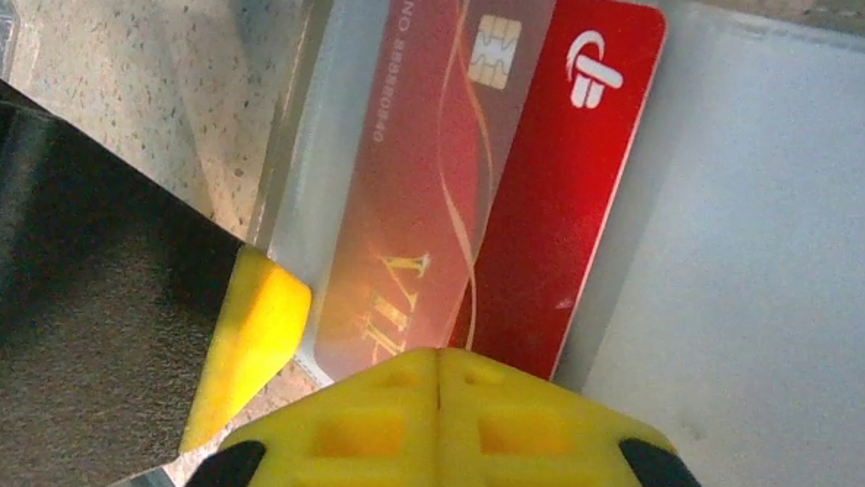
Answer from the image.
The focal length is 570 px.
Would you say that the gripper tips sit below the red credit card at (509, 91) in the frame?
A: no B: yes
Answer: B: yes
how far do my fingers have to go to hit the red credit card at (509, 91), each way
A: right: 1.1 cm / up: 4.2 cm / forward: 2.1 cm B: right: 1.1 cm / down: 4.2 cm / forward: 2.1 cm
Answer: A: right: 1.1 cm / up: 4.2 cm / forward: 2.1 cm
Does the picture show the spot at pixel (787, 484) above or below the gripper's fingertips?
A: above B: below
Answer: B: below
